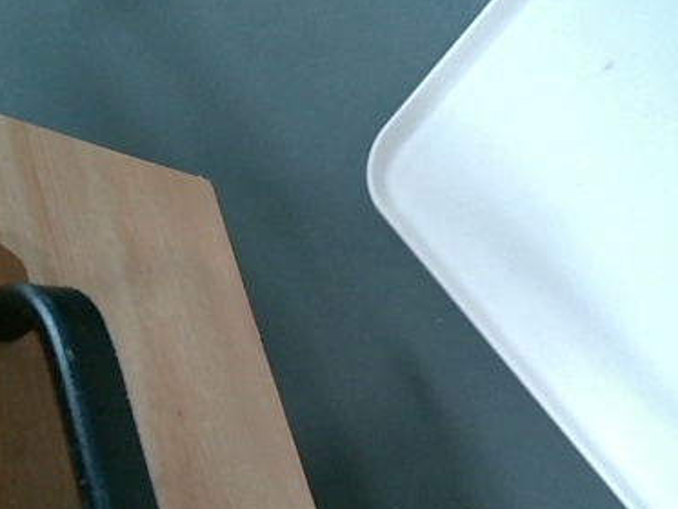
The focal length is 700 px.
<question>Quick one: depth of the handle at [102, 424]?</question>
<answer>12.8 cm</answer>
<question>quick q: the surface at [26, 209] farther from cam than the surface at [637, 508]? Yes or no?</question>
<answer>no</answer>
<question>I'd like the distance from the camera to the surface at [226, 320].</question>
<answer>25.4 cm</answer>
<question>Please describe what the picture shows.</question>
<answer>A close view of a dark grey surface shows the rounded corner of a white tray on the right and a wooden piece with a black handle on the left.</answer>
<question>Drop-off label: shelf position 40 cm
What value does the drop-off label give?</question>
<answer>40 cm</answer>
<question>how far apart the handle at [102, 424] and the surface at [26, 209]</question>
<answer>9.9 cm</answer>
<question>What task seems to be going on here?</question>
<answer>No clear task can be made out, as nothing is being held or moved in view.</answer>
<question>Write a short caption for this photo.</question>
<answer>A white tray and a wooden board with a black handle rest on a dark grey surface.</answer>
